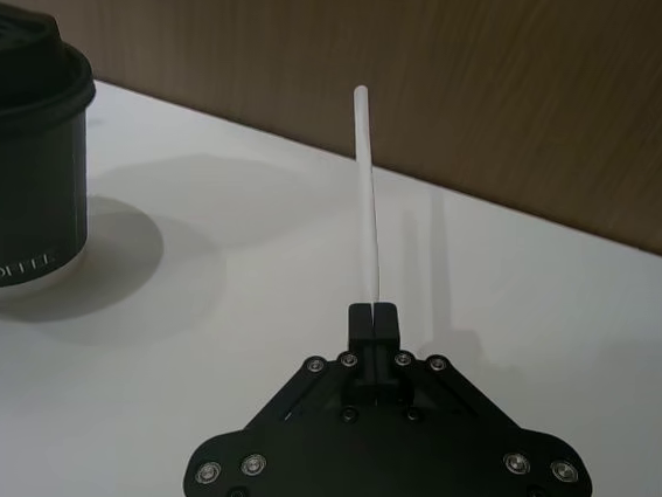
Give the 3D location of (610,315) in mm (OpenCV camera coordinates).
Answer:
(195, 47, 314)

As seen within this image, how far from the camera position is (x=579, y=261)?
34.4cm

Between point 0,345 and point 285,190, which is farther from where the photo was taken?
point 285,190

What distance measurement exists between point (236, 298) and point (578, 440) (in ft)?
0.624

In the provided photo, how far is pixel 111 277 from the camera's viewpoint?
236 mm

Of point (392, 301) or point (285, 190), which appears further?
point (285, 190)

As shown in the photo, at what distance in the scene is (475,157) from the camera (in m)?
0.343

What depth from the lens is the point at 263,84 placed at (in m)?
0.352

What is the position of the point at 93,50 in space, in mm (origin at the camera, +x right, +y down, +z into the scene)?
(-191, -159, 371)

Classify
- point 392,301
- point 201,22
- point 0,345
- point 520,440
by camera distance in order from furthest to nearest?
1. point 201,22
2. point 392,301
3. point 0,345
4. point 520,440

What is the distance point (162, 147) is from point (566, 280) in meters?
0.308

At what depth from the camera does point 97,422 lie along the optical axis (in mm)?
183

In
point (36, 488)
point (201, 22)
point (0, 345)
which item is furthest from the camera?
point (201, 22)

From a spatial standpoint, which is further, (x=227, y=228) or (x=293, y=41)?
(x=293, y=41)

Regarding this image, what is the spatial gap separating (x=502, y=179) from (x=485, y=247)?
57mm

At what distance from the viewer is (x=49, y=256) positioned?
208 mm

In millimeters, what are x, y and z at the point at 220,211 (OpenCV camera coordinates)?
(-70, -24, 292)

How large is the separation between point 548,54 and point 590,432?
0.229 m

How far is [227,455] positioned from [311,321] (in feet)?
0.447

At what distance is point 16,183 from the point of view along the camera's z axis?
0.567 feet

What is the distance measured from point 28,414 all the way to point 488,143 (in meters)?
0.314

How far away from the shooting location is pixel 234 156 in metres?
0.342

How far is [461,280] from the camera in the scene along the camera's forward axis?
0.994 feet
